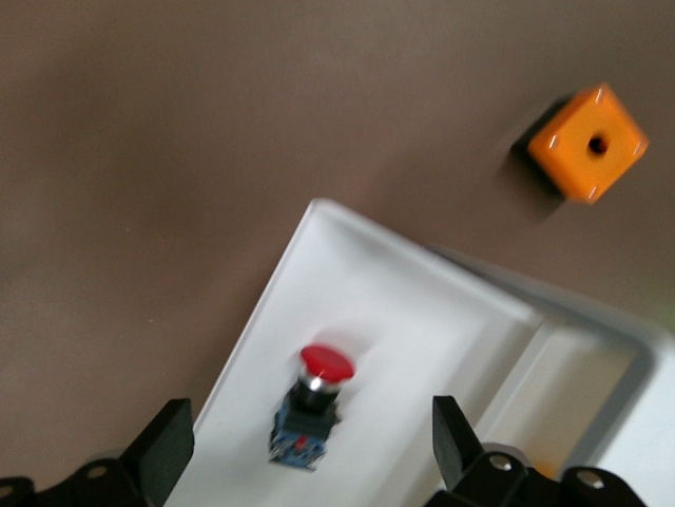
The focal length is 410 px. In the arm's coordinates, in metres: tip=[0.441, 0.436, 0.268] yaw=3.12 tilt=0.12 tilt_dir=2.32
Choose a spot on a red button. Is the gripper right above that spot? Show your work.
Red button: at (327, 363)
Where the gripper would land: (307, 309)
Gap right in the picture ≈ 0.013 m
Gap up in the picture ≈ -0.033 m
Picture right, in the arm's axes = (cos(yaw), sin(yaw)) = (cos(3.12), sin(3.12)) = (-1.000, 0.022)
Picture up, in the arm's axes = (-sin(yaw), cos(yaw)) = (-0.022, -1.000)
Move = gap right * picture right + gap up * picture up = 0.013 * (-1.000, 0.022) + (-0.033) * (-0.022, -1.000) = (-0.012, 0.033) m
Goal = tip + move = (0.441, 0.436) + (-0.012, 0.033) = (0.429, 0.469) m
Distance to move = sqrt((-0.012)^2 + 0.033^2) = 0.035 m
Lined up (within 0.02 m)? 0.035 >= 0.02, so no
